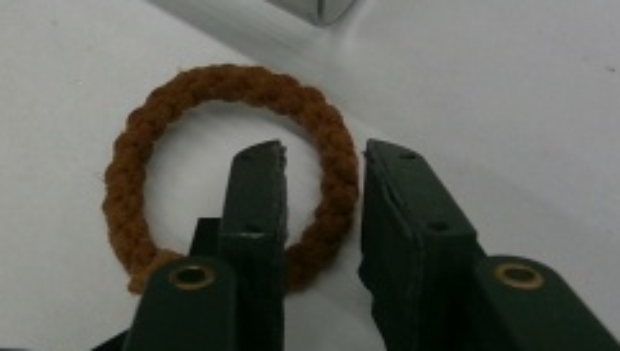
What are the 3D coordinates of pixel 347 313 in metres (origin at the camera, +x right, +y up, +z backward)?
(0.007, -0.027, -0.112)

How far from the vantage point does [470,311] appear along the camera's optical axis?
2.80 inches

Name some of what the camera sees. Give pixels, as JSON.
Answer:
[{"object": "ring", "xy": [157, 134]}]

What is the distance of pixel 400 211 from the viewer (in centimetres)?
7.9

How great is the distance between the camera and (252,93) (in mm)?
123

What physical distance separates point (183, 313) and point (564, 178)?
0.304ft

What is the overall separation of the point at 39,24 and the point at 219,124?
0.186 feet

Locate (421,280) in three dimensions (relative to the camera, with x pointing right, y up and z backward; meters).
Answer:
(0.014, -0.013, -0.073)

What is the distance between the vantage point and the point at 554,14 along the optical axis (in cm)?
13.8

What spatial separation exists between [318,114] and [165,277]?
58mm

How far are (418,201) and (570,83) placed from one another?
72 mm

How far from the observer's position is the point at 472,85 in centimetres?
13.0

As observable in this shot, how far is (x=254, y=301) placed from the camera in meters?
0.071

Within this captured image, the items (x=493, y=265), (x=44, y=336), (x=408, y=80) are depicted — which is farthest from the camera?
(x=408, y=80)

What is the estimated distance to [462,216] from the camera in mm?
76

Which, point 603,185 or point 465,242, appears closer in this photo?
point 465,242

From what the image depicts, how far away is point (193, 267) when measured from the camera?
2.68 inches

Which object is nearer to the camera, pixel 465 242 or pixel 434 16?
pixel 465 242
